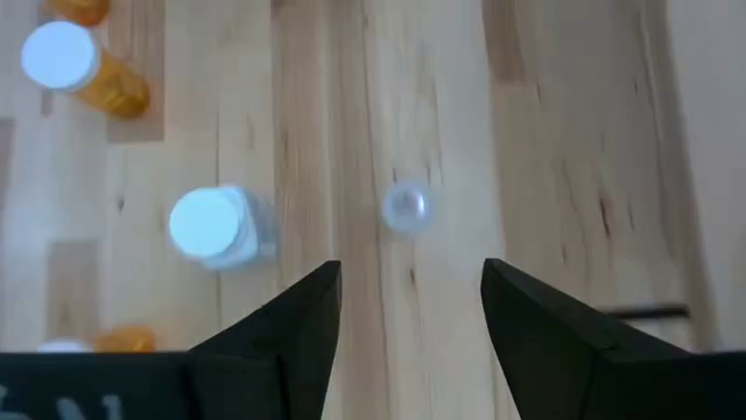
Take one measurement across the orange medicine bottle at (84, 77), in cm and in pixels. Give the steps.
Physical size ≈ 3.7 cm
Endpoints: (77, 96), (98, 43)
Size in the image = sqrt((98 - 77)^2 + (96 - 43)^2) = 57 px
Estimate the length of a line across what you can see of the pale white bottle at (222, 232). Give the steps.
Physical size ≈ 5.1 cm
Endpoints: (219, 186), (226, 269)
Size in the image = sqrt((226 - 219)^2 + (269 - 186)^2) = 83 px
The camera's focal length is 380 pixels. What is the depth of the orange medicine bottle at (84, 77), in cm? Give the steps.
Depth = focal length * physical size / size in the image = 380 * 3.7 / 57 = 24.7 cm
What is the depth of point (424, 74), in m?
0.309
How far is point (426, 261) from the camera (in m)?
0.292
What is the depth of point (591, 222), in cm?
29.6
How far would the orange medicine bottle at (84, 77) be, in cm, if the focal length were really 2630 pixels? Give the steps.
Depth = focal length * physical size / size in the image = 2630 * 3.7 / 57 = 170.7 cm
